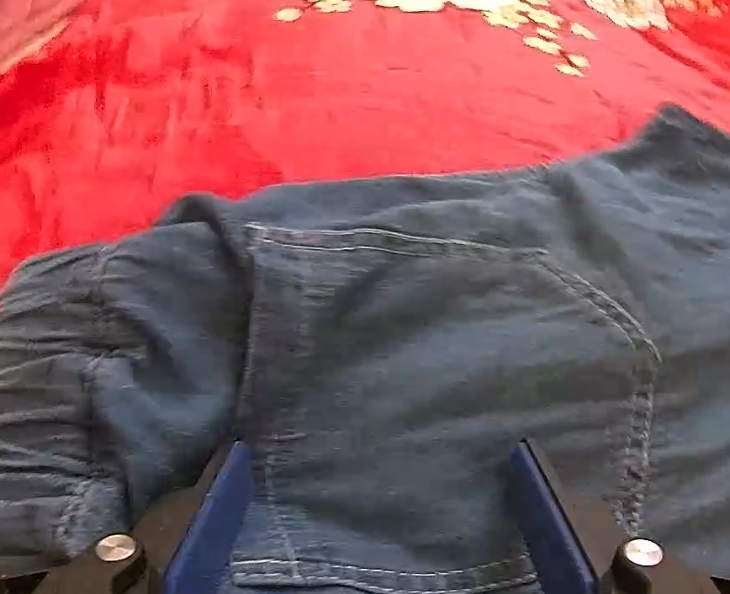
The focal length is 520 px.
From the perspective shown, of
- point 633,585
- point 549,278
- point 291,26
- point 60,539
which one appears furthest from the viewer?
point 291,26

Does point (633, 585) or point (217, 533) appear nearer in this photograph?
point (633, 585)

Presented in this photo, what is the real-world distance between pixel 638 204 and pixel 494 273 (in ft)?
0.254

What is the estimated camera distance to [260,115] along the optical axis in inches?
9.29

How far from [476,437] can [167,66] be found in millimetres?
269

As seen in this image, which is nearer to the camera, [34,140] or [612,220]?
[612,220]

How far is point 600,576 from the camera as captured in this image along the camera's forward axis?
64 millimetres

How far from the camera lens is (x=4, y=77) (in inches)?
10.28

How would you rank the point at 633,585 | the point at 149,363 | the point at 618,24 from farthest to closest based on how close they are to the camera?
the point at 618,24, the point at 149,363, the point at 633,585

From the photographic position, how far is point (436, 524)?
10.9 cm

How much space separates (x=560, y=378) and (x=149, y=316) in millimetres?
108

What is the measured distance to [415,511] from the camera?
0.111 metres

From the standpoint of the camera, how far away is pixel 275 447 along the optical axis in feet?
0.380

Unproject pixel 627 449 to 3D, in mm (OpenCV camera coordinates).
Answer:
(74, 42, 129)

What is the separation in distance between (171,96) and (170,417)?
0.209 m

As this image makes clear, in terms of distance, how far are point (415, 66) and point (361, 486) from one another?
0.229 m

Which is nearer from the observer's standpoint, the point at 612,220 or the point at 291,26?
the point at 612,220

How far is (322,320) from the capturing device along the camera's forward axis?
13.1 cm

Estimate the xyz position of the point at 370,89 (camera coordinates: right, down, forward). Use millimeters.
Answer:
(2, -105, 249)

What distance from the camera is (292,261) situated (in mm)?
135

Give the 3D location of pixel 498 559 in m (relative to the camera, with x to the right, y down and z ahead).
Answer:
(0.031, 0.060, 0.105)

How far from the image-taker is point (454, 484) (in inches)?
4.51

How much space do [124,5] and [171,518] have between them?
0.423m
